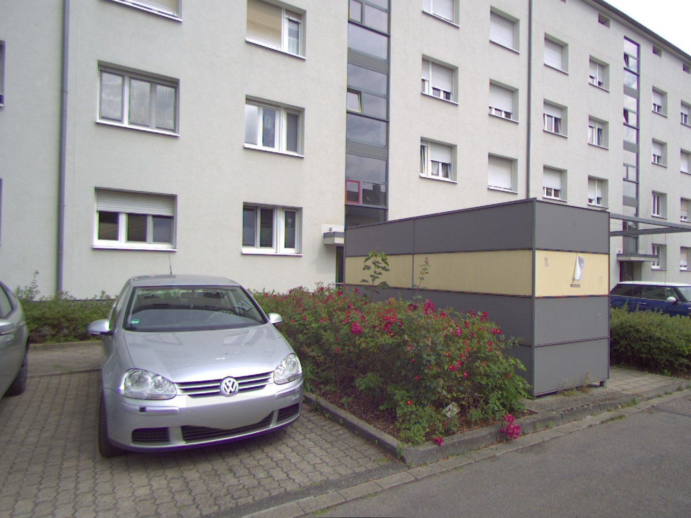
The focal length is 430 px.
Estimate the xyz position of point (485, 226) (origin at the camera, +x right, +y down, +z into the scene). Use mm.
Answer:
(1828, -410, 5460)

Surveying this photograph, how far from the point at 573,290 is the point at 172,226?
366 inches

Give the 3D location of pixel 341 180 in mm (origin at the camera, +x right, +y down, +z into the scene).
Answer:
(-111, -2326, 13123)

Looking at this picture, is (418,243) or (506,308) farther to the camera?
(418,243)

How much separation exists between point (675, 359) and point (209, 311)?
7.09 metres

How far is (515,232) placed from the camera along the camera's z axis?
5037mm

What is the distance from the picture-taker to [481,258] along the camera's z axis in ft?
18.0

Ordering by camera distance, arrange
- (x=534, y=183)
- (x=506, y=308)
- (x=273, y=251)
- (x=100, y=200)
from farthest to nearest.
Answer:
(x=534, y=183) → (x=273, y=251) → (x=100, y=200) → (x=506, y=308)

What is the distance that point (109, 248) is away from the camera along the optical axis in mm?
10092

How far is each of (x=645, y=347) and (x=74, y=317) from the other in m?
10.1

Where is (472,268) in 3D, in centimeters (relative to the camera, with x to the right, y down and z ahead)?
(171, 12, 563)

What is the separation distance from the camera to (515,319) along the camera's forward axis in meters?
4.98

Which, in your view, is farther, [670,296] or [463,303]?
[670,296]

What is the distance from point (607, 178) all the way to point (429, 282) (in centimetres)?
1896

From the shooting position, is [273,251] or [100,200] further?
[273,251]

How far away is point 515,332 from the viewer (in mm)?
4993

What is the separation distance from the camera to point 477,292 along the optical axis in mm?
5542

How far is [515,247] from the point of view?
5031 mm

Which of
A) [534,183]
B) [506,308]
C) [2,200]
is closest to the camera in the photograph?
[506,308]

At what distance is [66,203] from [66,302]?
256 centimetres

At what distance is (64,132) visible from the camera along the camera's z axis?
9673 millimetres

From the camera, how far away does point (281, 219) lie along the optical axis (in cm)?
1250

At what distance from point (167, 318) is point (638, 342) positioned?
7287 mm
